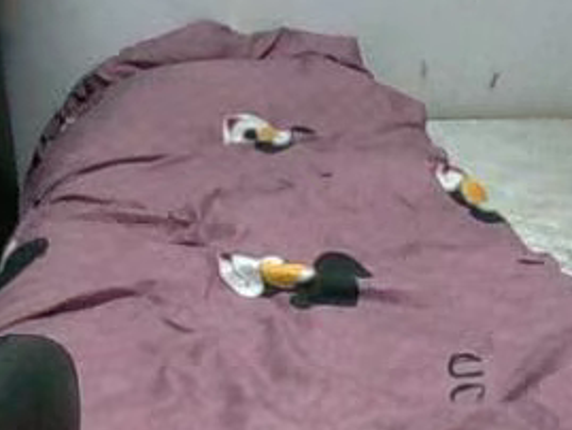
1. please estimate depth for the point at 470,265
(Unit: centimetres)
Approximately 74.8 centimetres
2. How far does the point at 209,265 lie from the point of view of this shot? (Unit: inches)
Approximately 29.2 inches
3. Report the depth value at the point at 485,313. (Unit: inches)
Approximately 25.3 inches
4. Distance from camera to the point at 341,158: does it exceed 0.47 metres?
Yes
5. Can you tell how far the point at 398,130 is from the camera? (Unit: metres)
Approximately 1.174 metres
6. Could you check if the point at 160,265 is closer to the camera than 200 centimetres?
Yes
